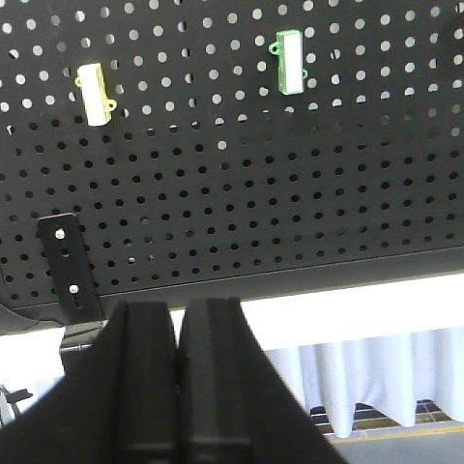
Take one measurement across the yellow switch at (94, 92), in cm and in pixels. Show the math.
Physical span ≈ 3.9 cm
Endpoints: (86, 65), (105, 124)
Apparent span = √((105 - 86)² + (124 - 65)²) = 62 px
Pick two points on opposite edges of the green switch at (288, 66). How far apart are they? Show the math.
Physical span ≈ 3.8 cm
Endpoints: (284, 31), (292, 94)
Apparent span = √((292 - 284)² + (94 - 31)²) = 64 px
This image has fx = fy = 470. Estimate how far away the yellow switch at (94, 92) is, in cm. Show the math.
Distance from the camera = focal length × physical span / apparent span = 470 × 3.9 / 62 = 29.6 cm
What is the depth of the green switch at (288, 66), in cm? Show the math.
Distance from the camera = focal length × physical span / apparent span = 470 × 3.8 / 64 = 27.9 cm
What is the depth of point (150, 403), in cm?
7.7
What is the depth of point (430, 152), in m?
0.337
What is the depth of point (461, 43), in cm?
31.3
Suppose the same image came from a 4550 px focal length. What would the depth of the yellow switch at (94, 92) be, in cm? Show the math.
Distance from the camera = focal length × physical span / apparent span = 4550 × 3.9 / 62 = 286.2 cm
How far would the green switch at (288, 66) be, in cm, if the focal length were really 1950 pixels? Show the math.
Distance from the camera = focal length × physical span / apparent span = 1950 × 3.8 / 64 = 115.8 cm
